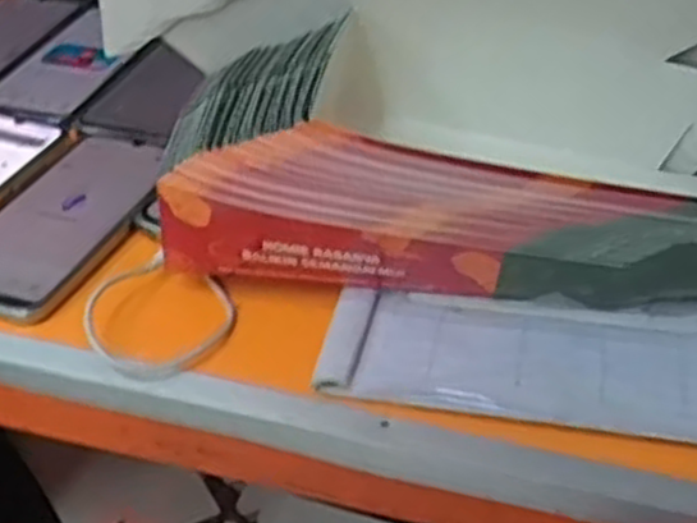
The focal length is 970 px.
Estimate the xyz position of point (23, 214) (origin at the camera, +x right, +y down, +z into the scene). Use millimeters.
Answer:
(-187, -27, 562)

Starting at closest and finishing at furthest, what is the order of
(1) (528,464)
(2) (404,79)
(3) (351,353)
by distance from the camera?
(1) (528,464) < (3) (351,353) < (2) (404,79)

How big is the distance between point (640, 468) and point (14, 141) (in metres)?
0.435

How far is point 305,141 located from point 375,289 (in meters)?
0.097

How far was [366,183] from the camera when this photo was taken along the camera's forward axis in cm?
43.9

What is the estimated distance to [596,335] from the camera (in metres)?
0.481

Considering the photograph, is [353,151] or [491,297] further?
[491,297]

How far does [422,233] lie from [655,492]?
152 mm

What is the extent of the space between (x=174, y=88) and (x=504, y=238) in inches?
12.26

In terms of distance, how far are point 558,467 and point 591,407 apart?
34mm

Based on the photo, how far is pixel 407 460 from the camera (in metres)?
0.433

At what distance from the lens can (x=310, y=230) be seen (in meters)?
0.463

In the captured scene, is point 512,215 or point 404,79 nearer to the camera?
point 512,215

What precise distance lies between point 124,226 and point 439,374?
210 millimetres

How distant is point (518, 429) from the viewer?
43.7cm

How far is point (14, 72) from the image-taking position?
70.9 cm

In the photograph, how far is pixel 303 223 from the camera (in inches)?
18.09

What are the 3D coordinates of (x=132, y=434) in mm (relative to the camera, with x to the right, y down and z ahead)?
(-107, 86, 480)

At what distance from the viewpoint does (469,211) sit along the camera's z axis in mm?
434

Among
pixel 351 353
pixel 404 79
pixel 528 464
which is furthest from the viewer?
pixel 404 79

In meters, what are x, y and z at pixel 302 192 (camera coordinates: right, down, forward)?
(-0.021, -0.032, 0.446)

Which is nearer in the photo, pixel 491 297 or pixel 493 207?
pixel 493 207

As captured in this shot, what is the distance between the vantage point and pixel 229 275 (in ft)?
1.674
